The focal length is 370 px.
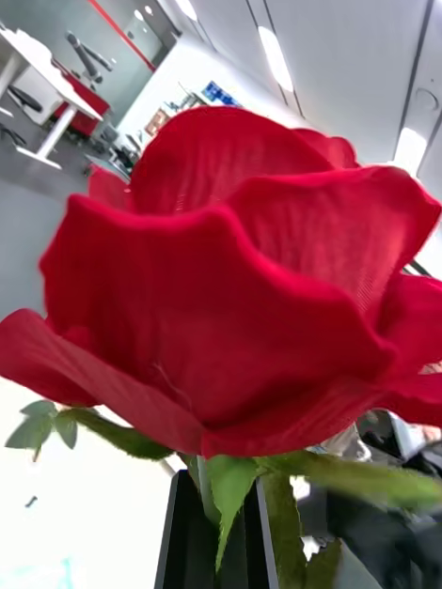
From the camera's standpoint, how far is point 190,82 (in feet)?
19.519

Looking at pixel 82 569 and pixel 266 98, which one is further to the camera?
pixel 266 98

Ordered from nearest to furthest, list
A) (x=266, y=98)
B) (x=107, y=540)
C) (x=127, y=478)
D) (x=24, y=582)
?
(x=24, y=582)
(x=107, y=540)
(x=127, y=478)
(x=266, y=98)

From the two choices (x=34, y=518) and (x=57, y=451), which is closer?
(x=34, y=518)

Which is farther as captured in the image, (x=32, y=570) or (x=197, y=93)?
(x=197, y=93)

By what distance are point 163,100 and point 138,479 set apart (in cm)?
649.2

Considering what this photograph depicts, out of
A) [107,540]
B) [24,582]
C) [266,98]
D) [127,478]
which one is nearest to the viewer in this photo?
[24,582]

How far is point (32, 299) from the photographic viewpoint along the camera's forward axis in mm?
2188

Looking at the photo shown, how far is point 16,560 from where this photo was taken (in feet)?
1.242

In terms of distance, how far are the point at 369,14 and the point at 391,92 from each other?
2.731 ft

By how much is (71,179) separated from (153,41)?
2961mm

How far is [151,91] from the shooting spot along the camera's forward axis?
6011 mm

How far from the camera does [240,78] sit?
5884 millimetres

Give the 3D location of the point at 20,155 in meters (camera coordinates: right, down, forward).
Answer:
(-2.191, -1.522, 3.994)

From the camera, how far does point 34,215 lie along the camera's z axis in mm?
3080

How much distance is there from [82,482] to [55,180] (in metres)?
4.319

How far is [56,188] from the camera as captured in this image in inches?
157.32

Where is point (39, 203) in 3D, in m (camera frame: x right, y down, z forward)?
(-1.661, -0.834, 3.346)

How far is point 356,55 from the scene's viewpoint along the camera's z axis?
3.545 metres

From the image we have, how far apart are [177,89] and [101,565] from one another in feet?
21.861

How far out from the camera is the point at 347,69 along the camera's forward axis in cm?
384.6

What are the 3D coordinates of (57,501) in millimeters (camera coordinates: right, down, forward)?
(-206, 262, 458)

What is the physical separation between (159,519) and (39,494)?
0.606 feet
